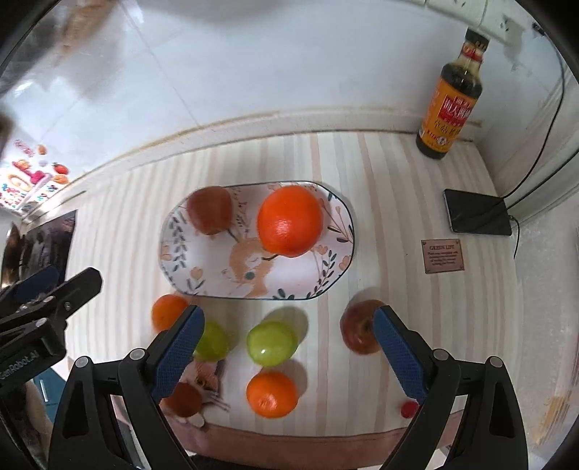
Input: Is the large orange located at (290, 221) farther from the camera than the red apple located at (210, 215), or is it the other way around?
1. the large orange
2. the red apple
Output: 2
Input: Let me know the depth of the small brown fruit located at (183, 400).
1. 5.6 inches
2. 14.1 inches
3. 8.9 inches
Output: 3
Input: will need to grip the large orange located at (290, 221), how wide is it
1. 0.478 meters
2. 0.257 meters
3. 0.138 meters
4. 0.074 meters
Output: 4
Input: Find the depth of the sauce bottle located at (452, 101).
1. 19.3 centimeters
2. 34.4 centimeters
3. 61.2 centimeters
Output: 1
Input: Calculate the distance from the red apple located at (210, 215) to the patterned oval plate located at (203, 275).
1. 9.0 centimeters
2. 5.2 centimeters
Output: 1
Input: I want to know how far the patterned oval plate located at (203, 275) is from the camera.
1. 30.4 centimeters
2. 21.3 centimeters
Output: 1
